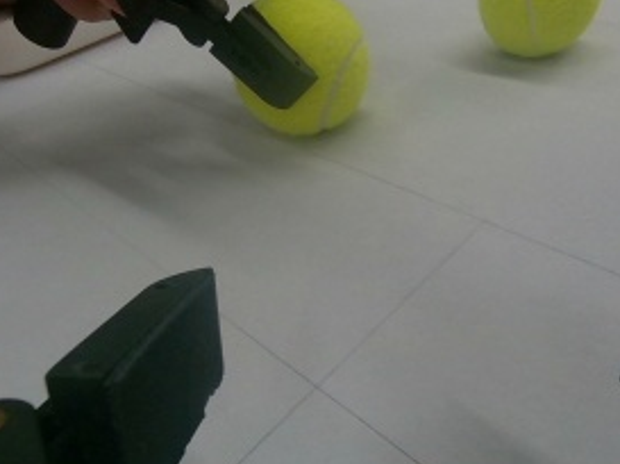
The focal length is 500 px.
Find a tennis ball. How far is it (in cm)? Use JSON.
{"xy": [532, 26], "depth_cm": 26.1}
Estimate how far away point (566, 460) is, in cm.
12.5
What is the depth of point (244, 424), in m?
0.141
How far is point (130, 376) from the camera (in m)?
0.063
